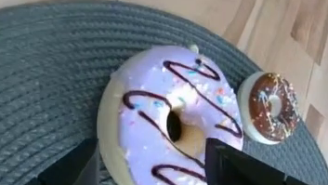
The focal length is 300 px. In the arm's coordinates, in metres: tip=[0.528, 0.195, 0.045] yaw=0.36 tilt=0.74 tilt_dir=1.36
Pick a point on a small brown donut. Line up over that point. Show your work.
Small brown donut: pixel (274, 105)
Spot straight below the gripper: (126, 155)
Error right in the image ~ 0.111 m
Error up in the image ~ 0.035 m
Image right, in the arm's axes = (cos(yaw), sin(yaw)) = (cos(0.36), sin(0.36)) = (0.936, 0.352)
Image up, in the arm's axes = (-sin(yaw), cos(yaw)) = (-0.352, 0.936)
Move = error right * image right + error up * image up = 0.111 * (0.936, 0.352) + 0.035 * (-0.352, 0.936) = (0.092, 0.072) m
Goal = tip + move = (0.528, 0.195) + (0.092, 0.072) = (0.620, 0.267) m
Distance to move = sqrt(0.092**2 + 0.072**2) = 0.117 m
Lined up already (within 0.02 m)? 0.117 >= 0.02, so no
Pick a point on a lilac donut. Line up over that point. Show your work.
Lilac donut: pixel (170, 125)
Spot straight below the gripper: (126, 155)
Error right in the image ~ 0.026 m
Error up in the image ~ 0.015 m
Image right, in the arm's axes = (cos(yaw), sin(yaw)) = (cos(0.36), sin(0.36)) = (0.936, 0.352)
Image up, in the arm's axes = (-sin(yaw), cos(yaw)) = (-0.352, 0.936)
Move = error right * image right + error up * image up = 0.026 * (0.936, 0.352) + 0.015 * (-0.352, 0.936) = (0.019, 0.023) m
Goal = tip + move = (0.528, 0.195) + (0.019, 0.023) = (0.547, 0.218) m
Distance to move = sqrt(0.019**2 + 0.023**2) = 0.030 m
Lined up already (within 0.02 m)? 0.030 >= 0.02, so no
